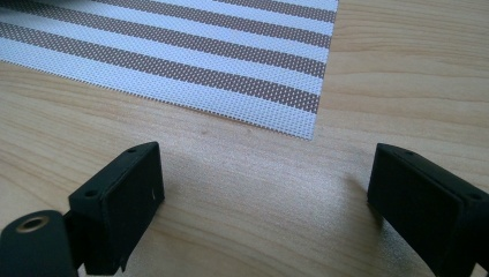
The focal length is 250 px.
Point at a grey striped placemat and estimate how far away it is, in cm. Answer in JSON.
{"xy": [225, 58], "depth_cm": 13.6}
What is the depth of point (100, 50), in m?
0.139
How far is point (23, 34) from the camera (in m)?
0.145
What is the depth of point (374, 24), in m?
0.151
